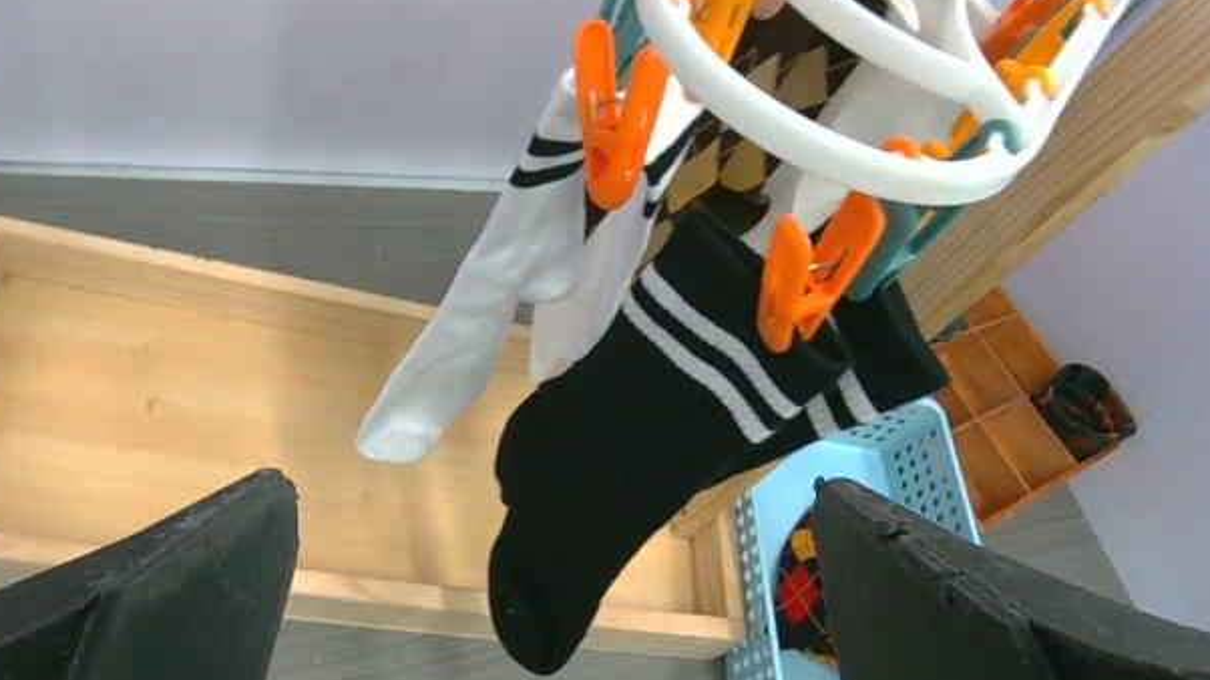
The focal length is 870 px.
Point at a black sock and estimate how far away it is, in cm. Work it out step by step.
Location: (628, 429)
Edges: (554, 378), (683, 502)
Size in the image = √((683 − 554)² + (502 − 378)²) = 179 px
Physical size ≈ 7.4 cm
Distance from the camera = focal length × physical size ÷ size in the image = 870 × 7.4 ÷ 179 = 36.0 cm
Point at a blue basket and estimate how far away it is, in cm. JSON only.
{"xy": [895, 455], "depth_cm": 80.3}
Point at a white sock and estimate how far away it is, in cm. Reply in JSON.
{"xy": [521, 258], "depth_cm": 35.1}
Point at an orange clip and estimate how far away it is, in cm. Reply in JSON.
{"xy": [813, 268], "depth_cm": 24.3}
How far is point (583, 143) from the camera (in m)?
0.284
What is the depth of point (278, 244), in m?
0.723
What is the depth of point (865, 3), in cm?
27.7
